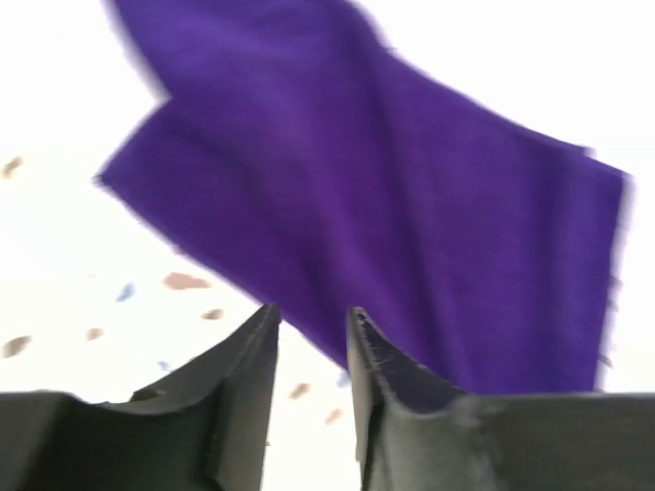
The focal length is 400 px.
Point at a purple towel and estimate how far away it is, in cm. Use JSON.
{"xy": [325, 176], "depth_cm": 26.1}
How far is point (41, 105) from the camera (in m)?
0.218
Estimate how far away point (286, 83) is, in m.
0.253
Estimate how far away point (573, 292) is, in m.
0.319
